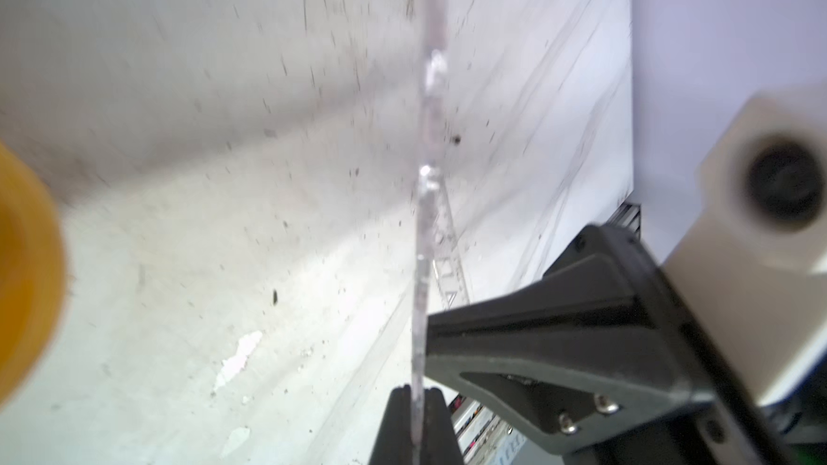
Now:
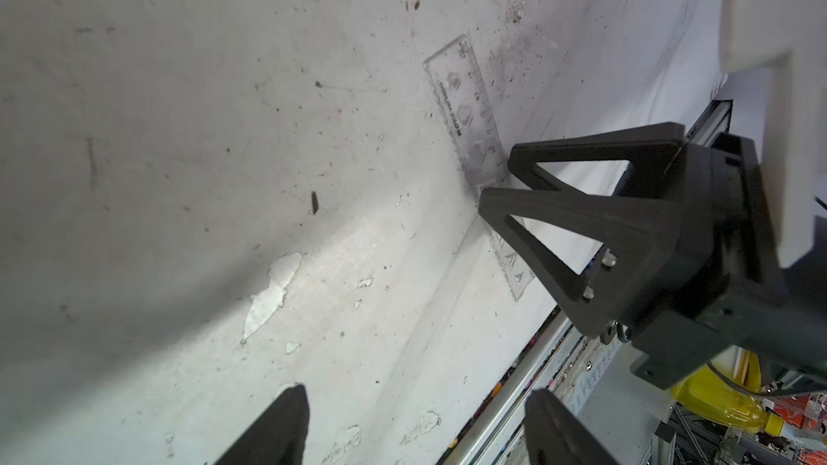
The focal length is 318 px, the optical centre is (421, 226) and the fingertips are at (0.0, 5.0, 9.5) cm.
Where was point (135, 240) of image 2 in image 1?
[156, 324]
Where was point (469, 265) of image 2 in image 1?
[393, 340]
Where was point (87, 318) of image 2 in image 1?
[118, 373]
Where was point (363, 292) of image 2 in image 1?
[305, 360]
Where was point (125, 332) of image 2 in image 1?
[138, 383]
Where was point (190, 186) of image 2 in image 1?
[195, 290]
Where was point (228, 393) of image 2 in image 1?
[197, 431]
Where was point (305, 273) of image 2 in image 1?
[262, 345]
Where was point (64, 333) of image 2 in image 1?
[102, 382]
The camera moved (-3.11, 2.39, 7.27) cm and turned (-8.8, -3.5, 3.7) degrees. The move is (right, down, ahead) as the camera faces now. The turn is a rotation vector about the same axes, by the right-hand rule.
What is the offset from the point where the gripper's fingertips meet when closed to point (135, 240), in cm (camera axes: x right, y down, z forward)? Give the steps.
Match in image 1: (156, 324)
Lens distortion: small
Without the rotation = (156, 324) rotated by (8.8, 3.5, -3.7) degrees = (201, 284)
Shift in x = 201 - 135 = 66 px
Pixels from centre = 201 - 421 = -220 px
Depth = (focal length * move right - pixels from centre * move ahead) / shift = (318 * (-3.11) - (-220) * 7.27) / 66 = (-988.98 - (-1599.4)) / 66 = 610.42 / 66 = 9.2 cm
Right of the camera = (x - centre x) * depth / focal length = (135 - 421) * 9.2 / 318 = -8.3 cm
Down from the camera = (y - centre y) * depth / focal length = (240 - 226) * 9.2 / 318 = 0.4 cm
From the fingertips = (right, down, depth) - fingertips = (-8.3, 0.4, 9.2) - (0.0, 5.0, 9.5) = (-8.3, -4.6, -0.3) cm
Is that point where the fingertips would close? no
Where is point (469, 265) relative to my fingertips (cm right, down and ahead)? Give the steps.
Match in image 1: (393, 340)
Lens distortion: small
Without the rotation = (393, 340) rotated by (8.8, 3.5, -3.7) degrees = (419, 288)
Shift in x = 419 - 469 = -50 px
Pixels from centre = 419 - 421 = -2 px
Depth = (focal length * move right - pixels from centre * move ahead) / shift = (318 * (-3.11) - (-2) * 7.27) / (-50) = (-988.98 - (-14.54)) / (-50) = -974.44 / (-50) = 19.5 cm
Right of the camera ≈ 3.0 cm
Down from the camera ≈ 2.2 cm
From the fingertips = (right, down, depth) - fingertips = (3.0, 2.2, 19.5) - (0.0, 5.0, 9.5) = (3.0, -2.8, 10.0) cm
Is that point where the fingertips would close? no
